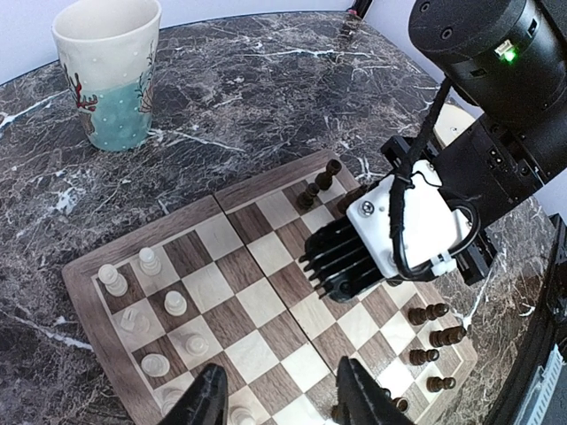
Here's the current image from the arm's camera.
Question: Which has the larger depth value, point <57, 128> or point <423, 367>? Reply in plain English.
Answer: Looks like point <57, 128>.

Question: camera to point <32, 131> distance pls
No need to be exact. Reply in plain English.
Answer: It's 26 centimeters away.

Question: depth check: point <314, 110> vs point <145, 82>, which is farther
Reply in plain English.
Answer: Point <314, 110>, by depth.

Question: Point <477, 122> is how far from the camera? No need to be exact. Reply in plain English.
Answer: Depth: 14 centimeters.

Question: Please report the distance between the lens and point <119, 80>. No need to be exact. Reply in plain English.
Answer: Around 20 centimeters.

